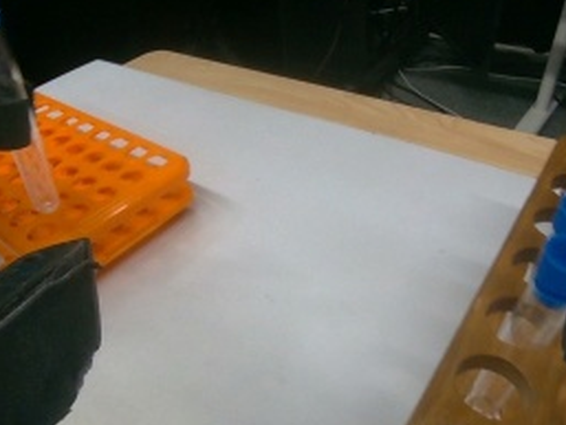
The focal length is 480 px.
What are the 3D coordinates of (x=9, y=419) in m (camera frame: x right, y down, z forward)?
(-0.036, 0.027, 0.062)

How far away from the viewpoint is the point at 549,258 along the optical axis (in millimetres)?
136

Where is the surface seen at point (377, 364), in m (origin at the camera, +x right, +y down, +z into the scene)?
(0.050, 0.081, 0.252)

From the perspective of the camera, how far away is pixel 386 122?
48.6 cm

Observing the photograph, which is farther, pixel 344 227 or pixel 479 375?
pixel 344 227

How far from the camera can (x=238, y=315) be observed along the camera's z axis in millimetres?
285

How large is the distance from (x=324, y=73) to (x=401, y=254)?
141.5cm

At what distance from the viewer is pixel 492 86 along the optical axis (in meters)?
1.817

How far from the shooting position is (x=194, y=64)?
639mm

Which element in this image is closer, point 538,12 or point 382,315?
point 382,315

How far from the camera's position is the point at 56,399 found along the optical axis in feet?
0.239

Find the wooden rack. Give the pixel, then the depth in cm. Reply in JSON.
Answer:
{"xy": [520, 406], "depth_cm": 14.4}

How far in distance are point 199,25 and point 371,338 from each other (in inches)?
60.61

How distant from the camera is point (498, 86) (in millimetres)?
1812

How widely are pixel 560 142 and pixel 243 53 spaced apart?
153.0 centimetres

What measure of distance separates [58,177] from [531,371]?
0.305 meters

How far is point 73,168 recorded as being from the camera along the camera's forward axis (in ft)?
1.115

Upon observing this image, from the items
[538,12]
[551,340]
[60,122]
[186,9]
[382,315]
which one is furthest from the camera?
[538,12]
